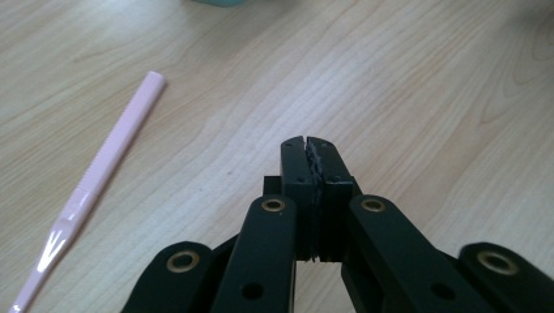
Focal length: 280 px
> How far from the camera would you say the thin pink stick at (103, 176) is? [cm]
It's 16.9 centimeters away.
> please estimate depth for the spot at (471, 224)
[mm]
I'd say 173 millimeters.
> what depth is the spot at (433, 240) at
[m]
It's 0.169 meters away.
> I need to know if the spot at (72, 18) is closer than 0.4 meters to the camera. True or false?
True
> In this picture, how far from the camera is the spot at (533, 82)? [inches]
The camera is 8.2 inches from the spot at (533, 82).
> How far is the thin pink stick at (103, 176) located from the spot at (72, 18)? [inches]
I'd say 4.8 inches.
